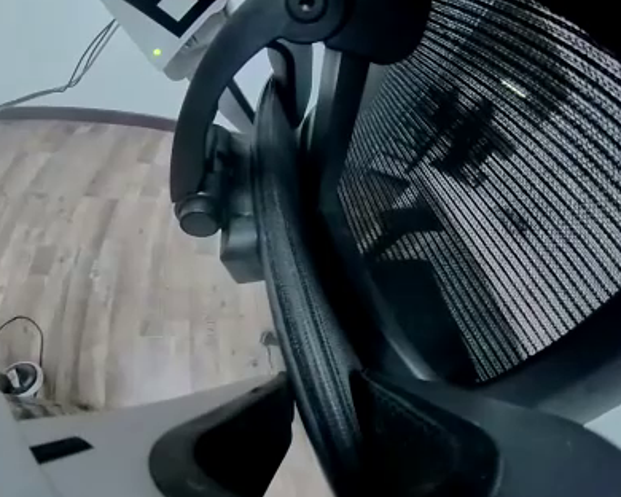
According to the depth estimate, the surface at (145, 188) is 108.8 centimetres from the camera.
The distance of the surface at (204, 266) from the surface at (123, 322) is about 39.3 centimetres.
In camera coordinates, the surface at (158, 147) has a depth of 128.5 centimetres.
